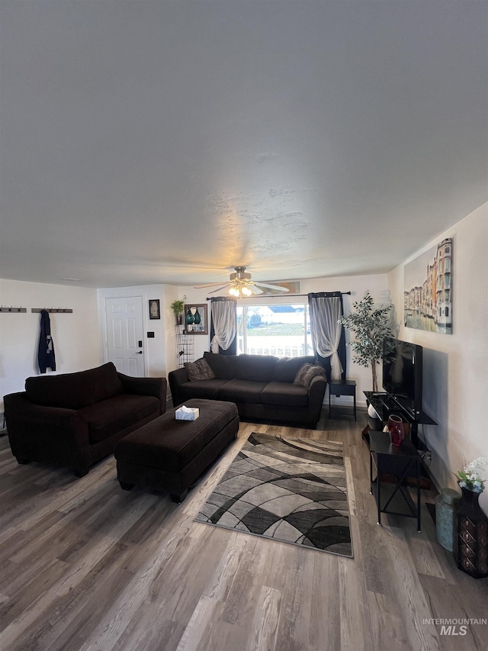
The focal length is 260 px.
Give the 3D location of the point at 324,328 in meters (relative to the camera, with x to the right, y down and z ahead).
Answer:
(1.42, 0.05, 4.68)

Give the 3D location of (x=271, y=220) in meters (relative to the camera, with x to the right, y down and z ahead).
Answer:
(0.19, -0.72, 1.80)

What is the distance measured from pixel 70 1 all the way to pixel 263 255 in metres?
2.36

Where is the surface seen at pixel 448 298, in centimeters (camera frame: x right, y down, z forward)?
(161, -21, 208)

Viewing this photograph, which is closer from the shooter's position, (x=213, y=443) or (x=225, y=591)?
(x=225, y=591)

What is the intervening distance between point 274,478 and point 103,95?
2969 mm

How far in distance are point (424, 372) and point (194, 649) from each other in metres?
2.78

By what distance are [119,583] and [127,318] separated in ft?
15.0

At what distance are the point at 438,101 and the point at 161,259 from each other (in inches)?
102

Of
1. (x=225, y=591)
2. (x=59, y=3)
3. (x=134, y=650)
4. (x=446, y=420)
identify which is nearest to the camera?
(x=59, y=3)

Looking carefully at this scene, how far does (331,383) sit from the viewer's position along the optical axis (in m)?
4.25

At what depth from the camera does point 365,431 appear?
11.1ft

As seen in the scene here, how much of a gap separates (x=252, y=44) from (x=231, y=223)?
1.20 metres

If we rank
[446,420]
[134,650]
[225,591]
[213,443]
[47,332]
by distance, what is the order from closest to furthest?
[134,650]
[225,591]
[446,420]
[213,443]
[47,332]

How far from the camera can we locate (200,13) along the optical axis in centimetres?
56

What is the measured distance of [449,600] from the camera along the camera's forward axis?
1.48 m

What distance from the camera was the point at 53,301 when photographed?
4746 millimetres

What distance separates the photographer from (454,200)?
158cm

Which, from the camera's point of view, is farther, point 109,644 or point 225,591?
point 225,591

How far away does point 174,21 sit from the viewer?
1.90 ft

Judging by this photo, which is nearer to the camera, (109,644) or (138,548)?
(109,644)

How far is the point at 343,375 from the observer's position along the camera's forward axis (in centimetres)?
460

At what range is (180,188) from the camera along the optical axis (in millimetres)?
1354
